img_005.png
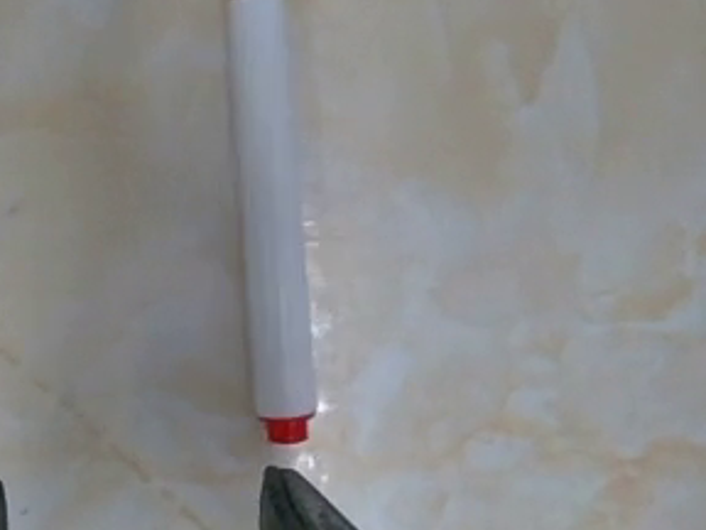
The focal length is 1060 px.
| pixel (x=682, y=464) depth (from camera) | 0.198 meters |
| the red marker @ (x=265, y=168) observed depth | 0.175 meters |
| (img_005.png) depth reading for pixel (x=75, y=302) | 0.173 meters |
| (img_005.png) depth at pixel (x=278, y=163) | 0.175 meters |
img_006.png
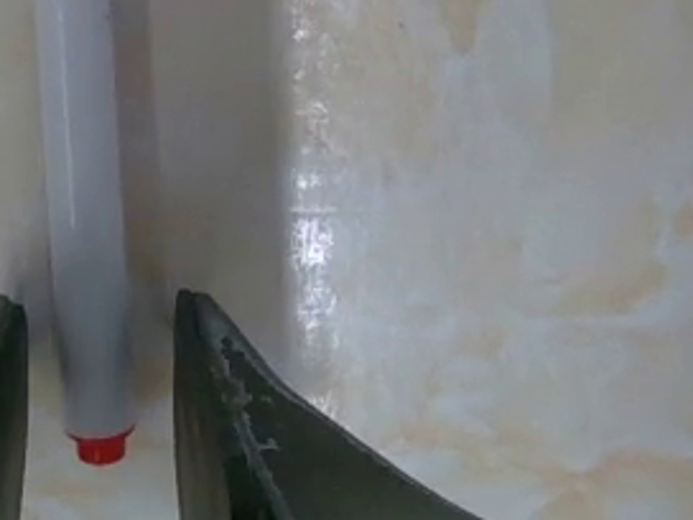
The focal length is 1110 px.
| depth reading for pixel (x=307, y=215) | 0.150 meters |
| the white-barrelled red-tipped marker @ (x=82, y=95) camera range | 0.138 meters |
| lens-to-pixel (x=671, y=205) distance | 0.159 meters |
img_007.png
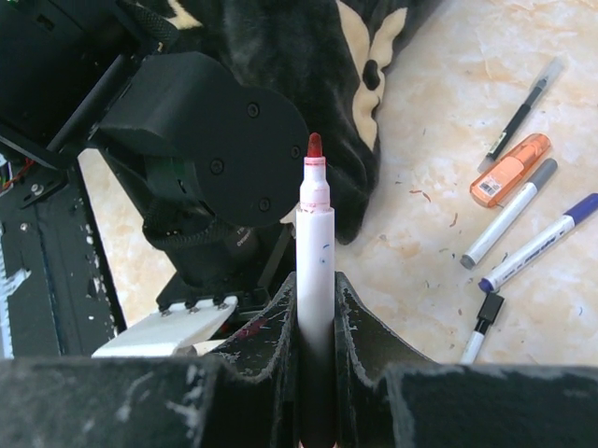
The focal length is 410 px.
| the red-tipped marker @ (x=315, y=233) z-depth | 0.094 meters |
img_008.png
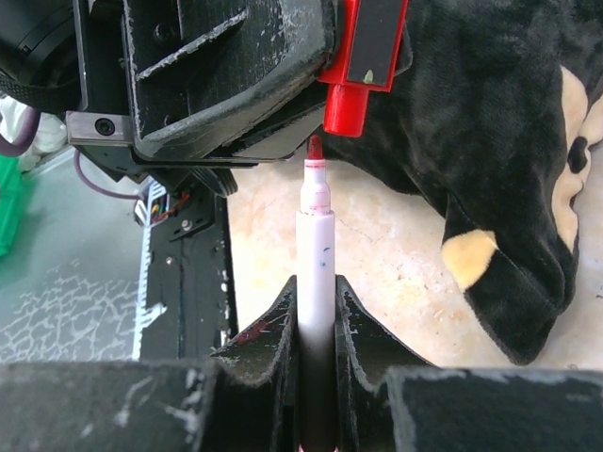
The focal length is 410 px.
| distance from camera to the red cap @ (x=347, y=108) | 0.087 meters |
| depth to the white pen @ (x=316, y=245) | 0.095 meters |
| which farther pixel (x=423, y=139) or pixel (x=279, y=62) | pixel (x=423, y=139) |
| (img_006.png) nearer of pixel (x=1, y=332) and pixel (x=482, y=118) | pixel (x=1, y=332) |
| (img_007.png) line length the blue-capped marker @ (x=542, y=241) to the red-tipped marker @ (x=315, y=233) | 0.292 meters |
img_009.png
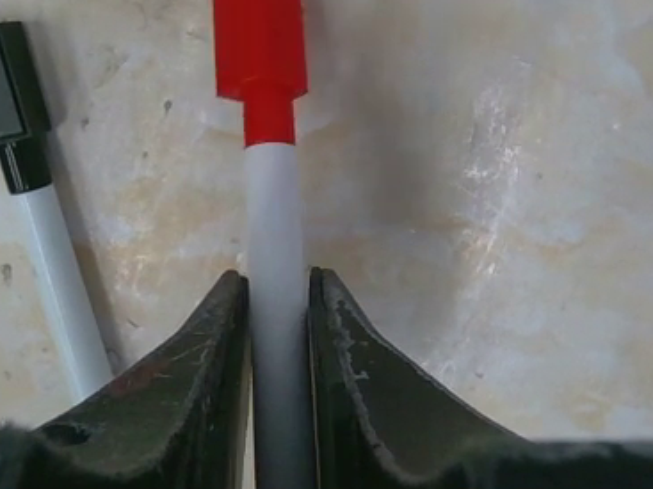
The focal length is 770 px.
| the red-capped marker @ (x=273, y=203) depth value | 0.129 meters |
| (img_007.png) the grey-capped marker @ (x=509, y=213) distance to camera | 0.330 meters |
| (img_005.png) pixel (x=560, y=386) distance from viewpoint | 0.192 meters |
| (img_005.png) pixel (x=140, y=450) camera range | 0.178 meters |
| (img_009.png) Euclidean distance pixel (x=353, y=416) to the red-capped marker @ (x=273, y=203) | 0.054 meters |
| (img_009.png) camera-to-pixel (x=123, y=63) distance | 0.152 meters |
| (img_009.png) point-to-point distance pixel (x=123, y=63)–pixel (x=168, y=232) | 0.036 meters |
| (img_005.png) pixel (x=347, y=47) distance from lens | 0.178 meters |
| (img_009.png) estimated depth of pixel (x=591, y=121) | 0.151 meters |
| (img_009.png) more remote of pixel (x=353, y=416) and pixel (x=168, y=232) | pixel (x=168, y=232) |
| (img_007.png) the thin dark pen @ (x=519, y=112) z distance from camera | 0.364 meters |
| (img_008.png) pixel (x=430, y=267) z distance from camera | 0.358 meters |
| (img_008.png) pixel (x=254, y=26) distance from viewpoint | 0.099 meters |
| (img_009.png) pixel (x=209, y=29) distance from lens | 0.149 meters |
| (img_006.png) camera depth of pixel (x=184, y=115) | 0.142 meters |
